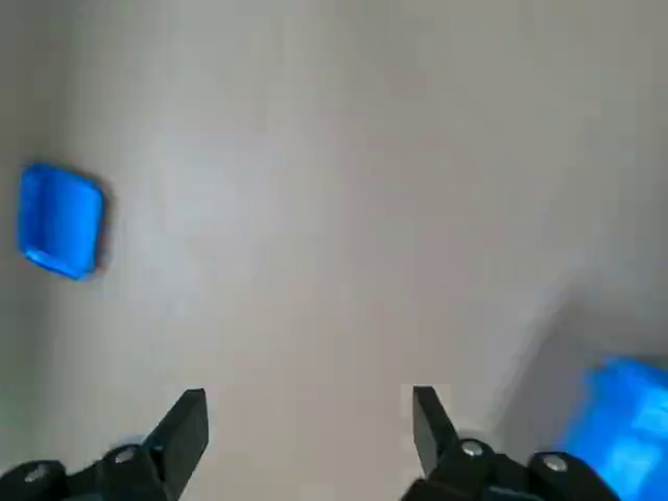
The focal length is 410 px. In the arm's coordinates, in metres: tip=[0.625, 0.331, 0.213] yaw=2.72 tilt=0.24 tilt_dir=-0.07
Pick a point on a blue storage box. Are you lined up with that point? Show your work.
Blue storage box: pixel (61, 204)
Spot straight below the gripper: (378, 268)
Offset right in the picture ≈ -0.316 m
Offset up in the picture ≈ 0.057 m
Picture right, in the arm's axes = (cos(yaw), sin(yaw)) = (cos(2.72), sin(2.72)) = (-0.912, 0.409)
Picture up, in the arm's axes = (-sin(yaw), cos(yaw)) = (-0.409, -0.912)
Move = offset right * picture right + offset up * picture up = -0.316 * (-0.912, 0.409) + 0.057 * (-0.409, -0.912) = (0.265, -0.181) m
New position = tip + move = (0.625, 0.331) + (0.265, -0.181) = (0.890, 0.150) m
Length of the move = sqrt(0.265^2 + (-0.181)^2) = 0.321 m
Lined up (within 0.02 m)? 0.321 >= 0.02, so no
